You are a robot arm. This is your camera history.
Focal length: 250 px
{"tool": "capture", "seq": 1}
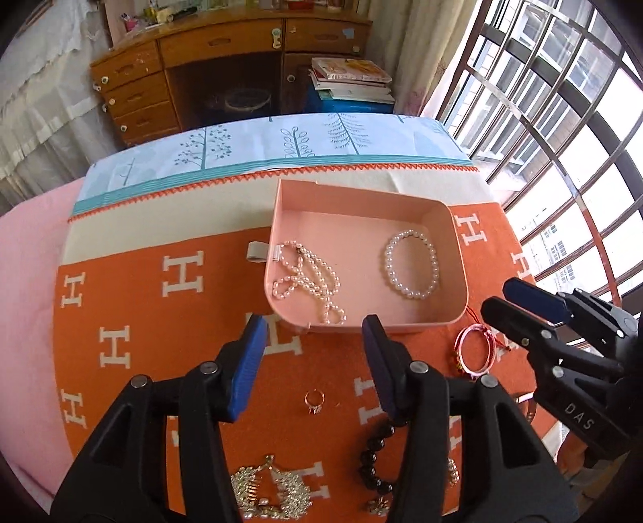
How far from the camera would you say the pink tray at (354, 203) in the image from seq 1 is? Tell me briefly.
About 25 centimeters from the camera.

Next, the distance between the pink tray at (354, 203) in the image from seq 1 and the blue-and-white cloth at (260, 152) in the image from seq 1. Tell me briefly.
About 15 centimeters.

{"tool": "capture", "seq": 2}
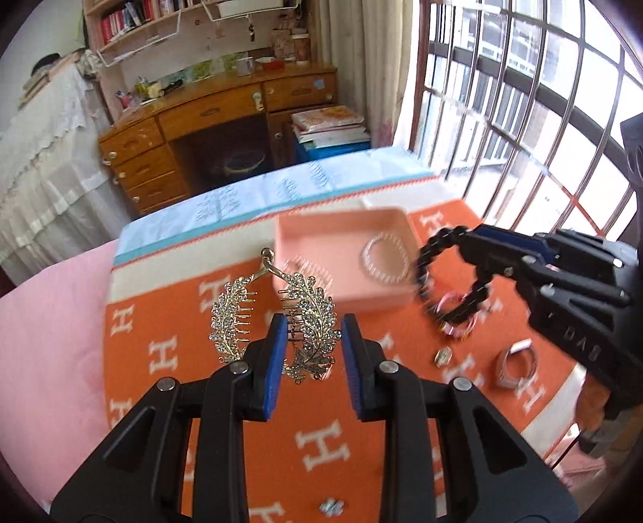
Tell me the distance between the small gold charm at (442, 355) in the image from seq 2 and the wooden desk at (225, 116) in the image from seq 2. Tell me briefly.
About 115 centimeters.

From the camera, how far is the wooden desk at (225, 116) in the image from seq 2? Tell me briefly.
It's roughly 94 centimeters from the lens.

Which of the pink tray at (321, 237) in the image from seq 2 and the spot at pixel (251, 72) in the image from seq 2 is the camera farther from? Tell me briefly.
The spot at pixel (251, 72) in the image from seq 2, by depth.

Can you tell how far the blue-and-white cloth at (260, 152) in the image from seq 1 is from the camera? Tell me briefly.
About 30 centimeters from the camera.

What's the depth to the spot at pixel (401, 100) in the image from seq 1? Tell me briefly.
Its depth is about 65 centimeters.

